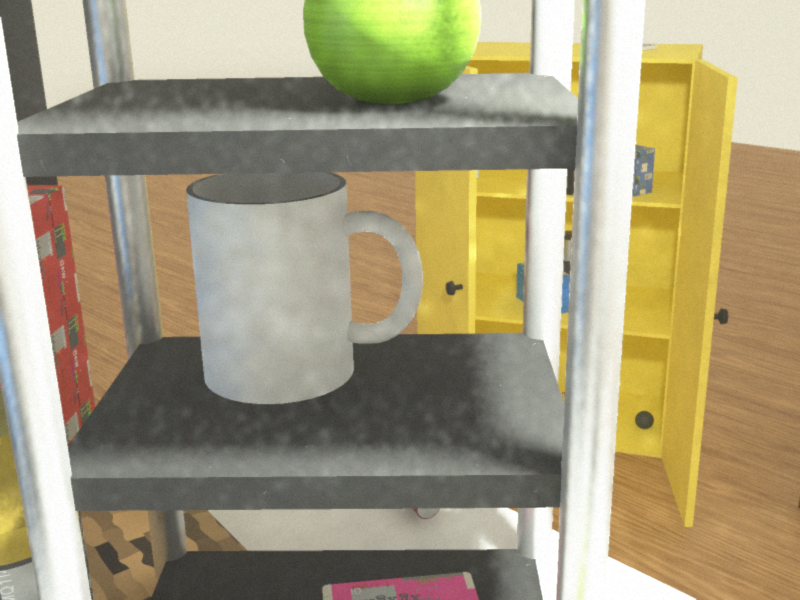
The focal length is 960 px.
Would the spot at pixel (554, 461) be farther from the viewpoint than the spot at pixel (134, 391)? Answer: no
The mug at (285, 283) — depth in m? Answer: about 0.434 m
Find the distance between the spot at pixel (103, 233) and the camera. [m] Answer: about 3.617 m
